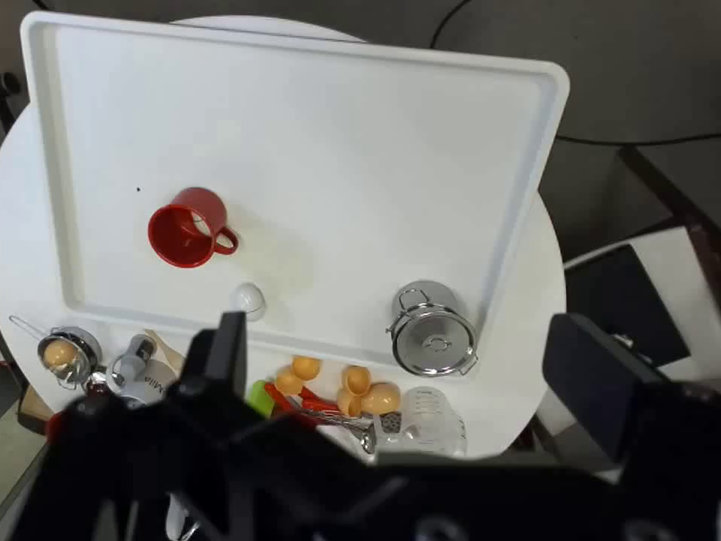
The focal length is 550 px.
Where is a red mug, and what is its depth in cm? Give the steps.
Pixel: (188, 237)
Edges: (151, 244), (227, 213)
Size in the image = √((227 - 151)² + (244 - 213)²) = 82 px
True size ≈ 10.7 cm
Depth = focal length · true size / size in the image = 550 · 10.7 / 82 = 71.8 cm
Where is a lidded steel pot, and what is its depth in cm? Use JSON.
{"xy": [435, 341], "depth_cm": 69.3}
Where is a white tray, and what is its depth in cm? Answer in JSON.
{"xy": [334, 151], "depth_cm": 69.3}
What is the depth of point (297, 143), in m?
0.699
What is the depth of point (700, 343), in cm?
109.3
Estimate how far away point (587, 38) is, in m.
1.329
